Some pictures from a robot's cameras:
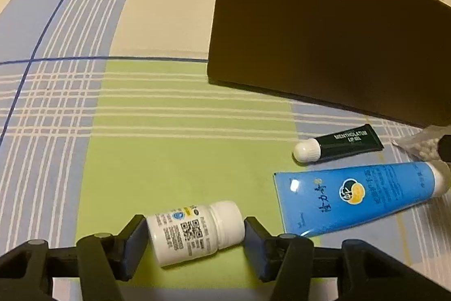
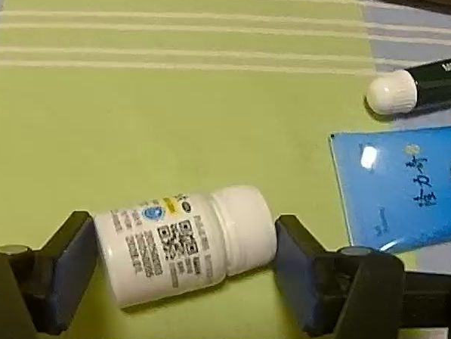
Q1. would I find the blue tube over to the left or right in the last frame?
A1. right

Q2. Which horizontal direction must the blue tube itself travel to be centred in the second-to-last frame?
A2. left

